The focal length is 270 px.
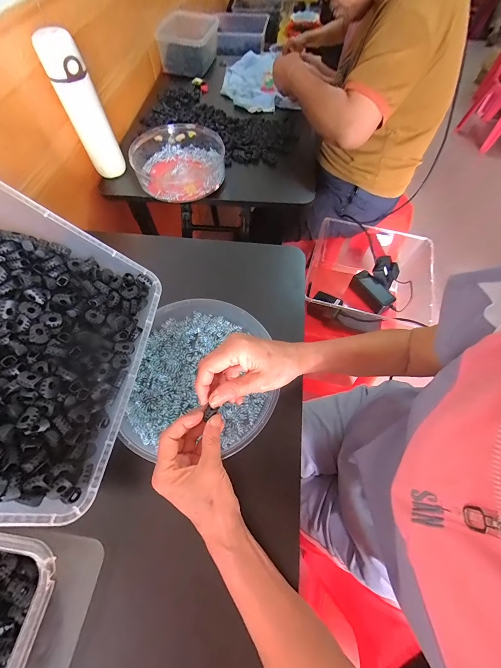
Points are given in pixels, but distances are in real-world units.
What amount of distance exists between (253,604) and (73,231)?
16.74 inches

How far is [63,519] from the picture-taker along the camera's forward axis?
0.809 feet

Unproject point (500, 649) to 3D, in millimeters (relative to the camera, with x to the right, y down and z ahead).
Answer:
(160, 202, 172)

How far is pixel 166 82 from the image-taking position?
85.3cm

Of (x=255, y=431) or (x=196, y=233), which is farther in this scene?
(x=196, y=233)

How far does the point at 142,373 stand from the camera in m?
0.39

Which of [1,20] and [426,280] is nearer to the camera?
[1,20]

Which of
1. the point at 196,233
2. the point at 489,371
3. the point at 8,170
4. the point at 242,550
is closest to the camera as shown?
the point at 489,371

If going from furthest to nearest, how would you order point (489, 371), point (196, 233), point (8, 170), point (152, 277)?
point (196, 233) > point (8, 170) > point (152, 277) > point (489, 371)

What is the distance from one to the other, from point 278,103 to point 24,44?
0.60 metres

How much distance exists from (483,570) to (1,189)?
0.54 meters

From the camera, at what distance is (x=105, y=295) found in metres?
0.35

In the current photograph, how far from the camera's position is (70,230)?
0.31m

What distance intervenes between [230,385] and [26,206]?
29.2cm

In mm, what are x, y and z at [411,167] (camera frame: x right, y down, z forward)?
(497, -514, 825)

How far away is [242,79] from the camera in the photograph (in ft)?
2.87

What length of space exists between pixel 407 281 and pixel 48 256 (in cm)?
88.7

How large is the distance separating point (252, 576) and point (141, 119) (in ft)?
3.31

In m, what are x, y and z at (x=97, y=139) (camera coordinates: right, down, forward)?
(-0.320, -0.406, 0.559)

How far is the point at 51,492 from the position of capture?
0.840ft

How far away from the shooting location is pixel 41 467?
10.24 inches

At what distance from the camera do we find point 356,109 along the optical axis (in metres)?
0.56

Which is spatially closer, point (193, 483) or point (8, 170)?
point (193, 483)
